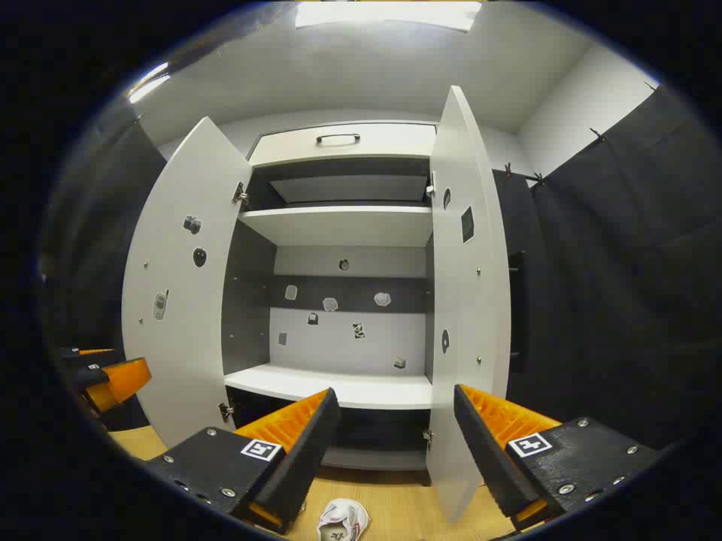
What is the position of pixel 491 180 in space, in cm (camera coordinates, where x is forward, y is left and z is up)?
(21.7, -13.8, 11.4)

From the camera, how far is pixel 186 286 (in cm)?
38.0

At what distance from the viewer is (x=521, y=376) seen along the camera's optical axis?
0.709 m

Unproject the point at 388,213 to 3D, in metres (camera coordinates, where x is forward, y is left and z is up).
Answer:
(0.537, -0.061, 0.151)

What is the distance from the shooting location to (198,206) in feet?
1.297

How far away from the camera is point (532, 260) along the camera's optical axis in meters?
0.835

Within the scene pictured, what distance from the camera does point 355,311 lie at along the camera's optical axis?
73.9 cm

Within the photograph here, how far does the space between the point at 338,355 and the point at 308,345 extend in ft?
0.331

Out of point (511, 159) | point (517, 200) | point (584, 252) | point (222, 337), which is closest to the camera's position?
point (222, 337)

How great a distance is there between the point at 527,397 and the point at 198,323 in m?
1.142

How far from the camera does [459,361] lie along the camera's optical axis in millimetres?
270

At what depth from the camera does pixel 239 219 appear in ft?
1.887

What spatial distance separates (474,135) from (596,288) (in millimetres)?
811

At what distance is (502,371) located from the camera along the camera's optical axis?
0.551 ft

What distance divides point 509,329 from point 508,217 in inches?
37.63

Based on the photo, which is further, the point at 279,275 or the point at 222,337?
the point at 279,275

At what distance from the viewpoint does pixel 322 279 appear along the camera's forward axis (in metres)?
0.772

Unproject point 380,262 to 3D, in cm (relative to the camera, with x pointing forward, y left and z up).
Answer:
(76.5, -6.3, 2.9)

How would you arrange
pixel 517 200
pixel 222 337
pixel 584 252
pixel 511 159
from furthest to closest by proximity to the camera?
pixel 511 159, pixel 517 200, pixel 584 252, pixel 222 337

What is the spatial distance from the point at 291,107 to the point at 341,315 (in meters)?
2.268

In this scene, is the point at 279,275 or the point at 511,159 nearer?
the point at 279,275

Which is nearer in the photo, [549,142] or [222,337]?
[222,337]

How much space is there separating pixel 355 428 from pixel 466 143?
0.795 m
